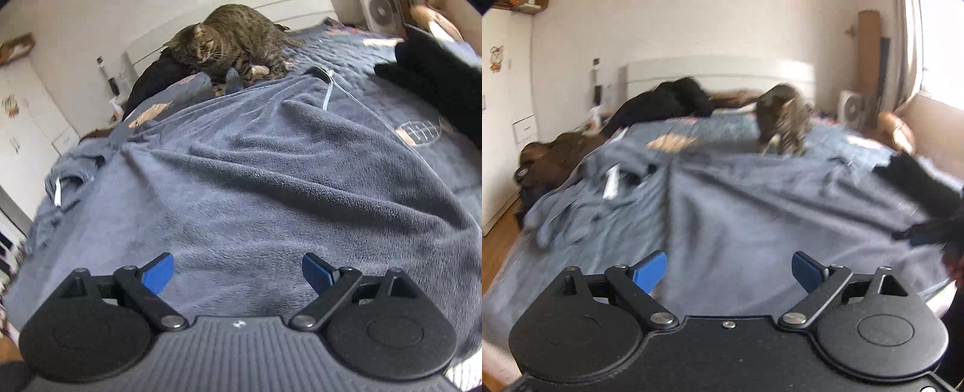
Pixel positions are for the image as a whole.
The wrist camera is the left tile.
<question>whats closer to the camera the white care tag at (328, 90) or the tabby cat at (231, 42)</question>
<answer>white care tag</answer>
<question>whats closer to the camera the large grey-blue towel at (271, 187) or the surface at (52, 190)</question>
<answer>large grey-blue towel at (271, 187)</answer>
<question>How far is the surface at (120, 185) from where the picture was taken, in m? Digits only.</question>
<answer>0.424</answer>
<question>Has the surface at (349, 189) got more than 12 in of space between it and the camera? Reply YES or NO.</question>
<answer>NO</answer>
